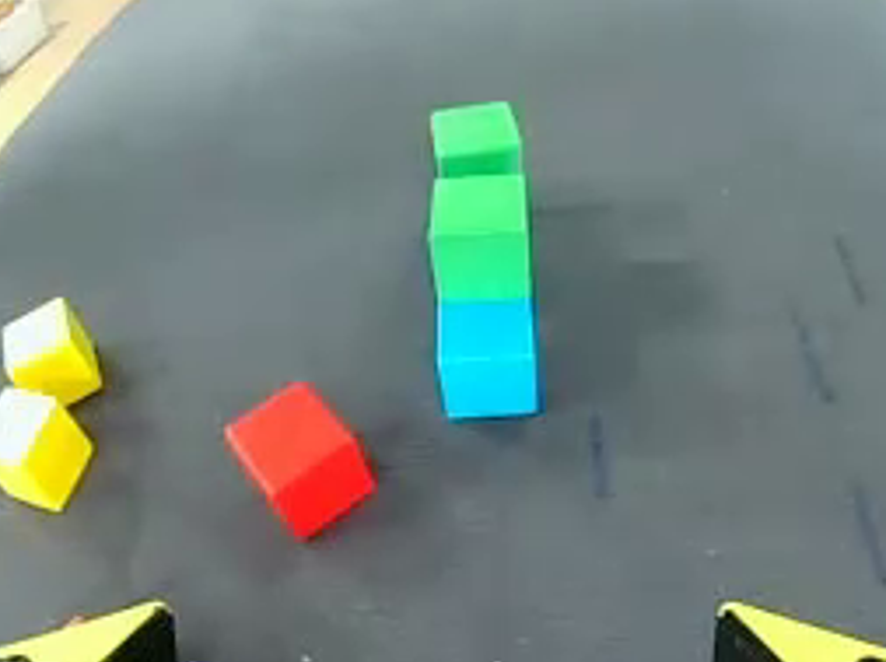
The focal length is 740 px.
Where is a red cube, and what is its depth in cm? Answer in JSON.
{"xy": [295, 450], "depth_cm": 21.0}
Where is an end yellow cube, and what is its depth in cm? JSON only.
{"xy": [47, 345], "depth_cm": 25.1}
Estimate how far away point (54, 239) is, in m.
0.352
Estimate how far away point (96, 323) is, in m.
0.302
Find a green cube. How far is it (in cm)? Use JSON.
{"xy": [485, 250], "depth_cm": 22.2}
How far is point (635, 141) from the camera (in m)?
0.345
